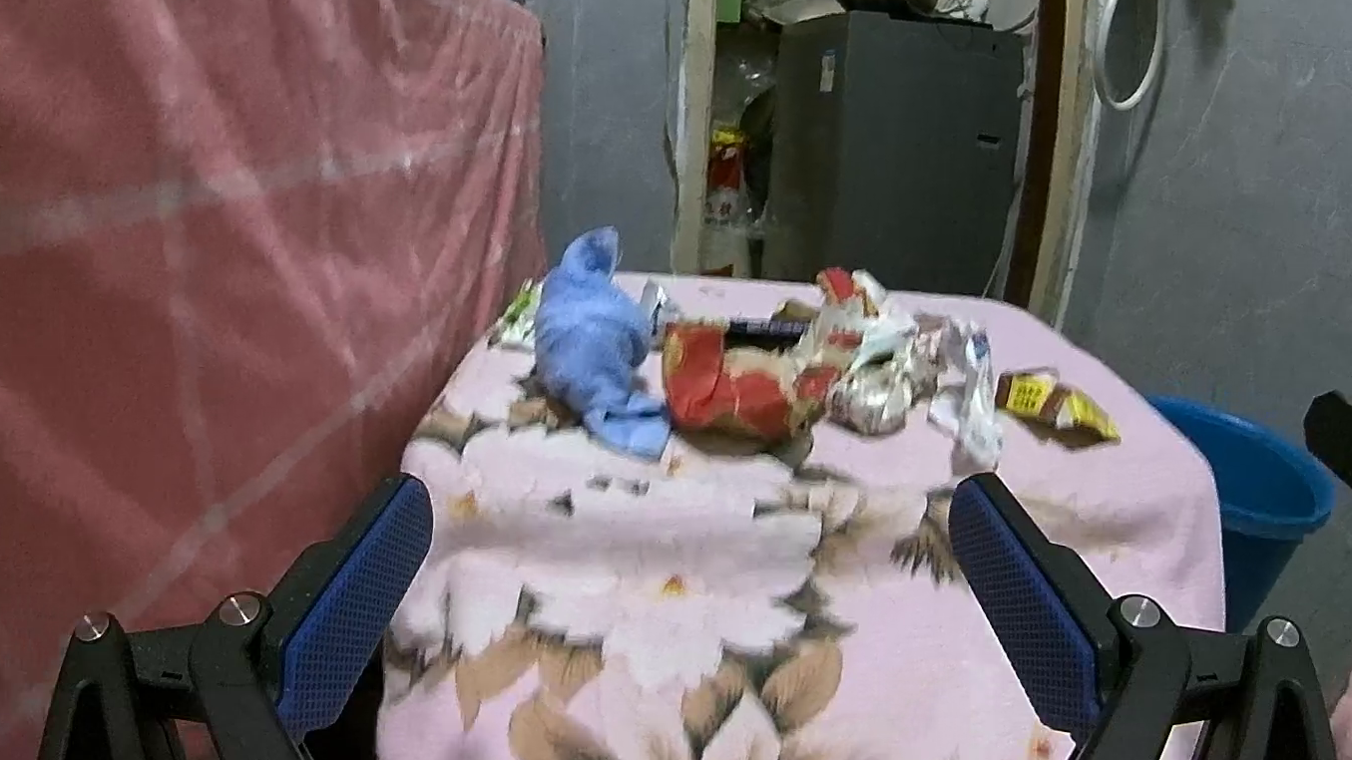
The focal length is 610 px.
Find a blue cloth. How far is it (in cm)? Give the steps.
Position in the image: (593, 339)
Edge pixels: (535, 360), (652, 339)
Size in the image = sqrt((652 - 535)**2 + (360 - 339)**2) = 119 px
Physical size ~ 6.1 cm
Depth = focal length * physical size / size in the image = 610 * 6.1 / 119 = 31.3 cm
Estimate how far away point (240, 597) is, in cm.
6.2
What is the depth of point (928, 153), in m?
1.31
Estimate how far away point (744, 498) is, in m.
0.24
